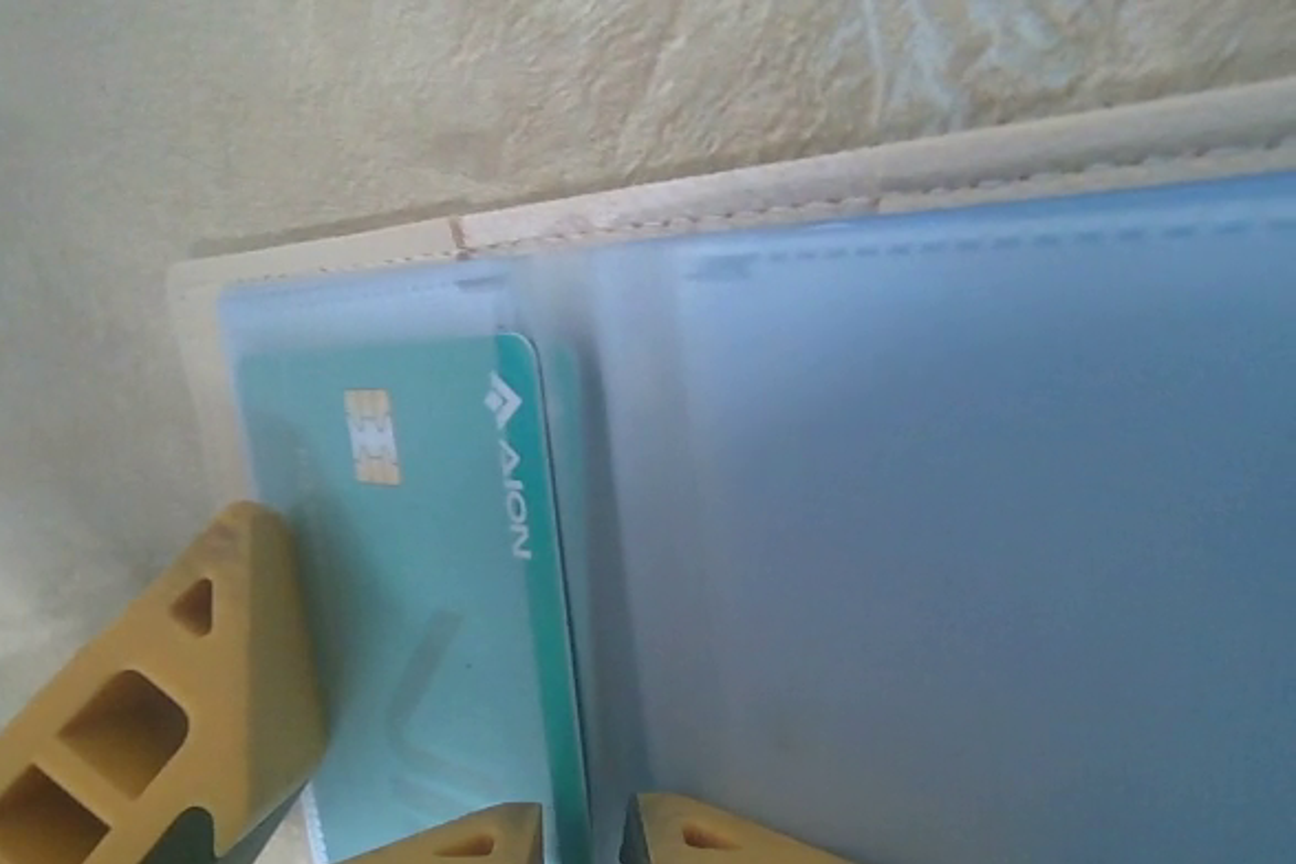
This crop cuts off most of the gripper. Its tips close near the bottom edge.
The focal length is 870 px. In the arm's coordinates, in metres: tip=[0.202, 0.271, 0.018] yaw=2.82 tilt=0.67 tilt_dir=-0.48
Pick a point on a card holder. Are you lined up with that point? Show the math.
Card holder: at (880, 188)
Going straight down, the gripper lands at: (603, 826)
Error right in the image ~ 0.022 m
Error up in the image ~ 0.065 m
Image right, in the arm's axes = (cos(yaw), sin(yaw)) = (cos(2.82), sin(2.82)) = (-0.949, 0.316)
Image up, in the arm's axes = (-sin(yaw), cos(yaw)) = (-0.316, -0.949)
Move = error right * image right + error up * image up = 0.022 * (-0.949, 0.316) + 0.065 * (-0.316, -0.949) = (-0.041, -0.055) m
New position = tip + move = (0.202, 0.271) + (-0.041, -0.055) = (0.161, 0.216) m
Distance to move = sqrt((-0.041)**2 + (-0.055)**2) = 0.069 m
Lined up (within 0.02 m)? 0.069 >= 0.02, so no
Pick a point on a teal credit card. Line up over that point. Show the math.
Teal credit card: at (450, 596)
Going straight down, the gripper lands at: (603, 826)
Error right in the image ~ -0.022 m
Error up in the image ~ 0.022 m
Image right, in the arm's axes = (cos(yaw), sin(yaw)) = (cos(2.82), sin(2.82)) = (-0.949, 0.316)
Image up, in the arm's axes = (-sin(yaw), cos(yaw)) = (-0.316, -0.949)
Move = error right * image right + error up * image up = -0.022 * (-0.949, 0.316) + 0.022 * (-0.316, -0.949) = (0.014, -0.028) m
New position = tip + move = (0.202, 0.271) + (0.014, -0.028) = (0.216, 0.243) m
Distance to move = sqrt(0.014**2 + (-0.028)**2) = 0.031 m
Lined up already (within 0.02 m)? 0.031 >= 0.02, so no
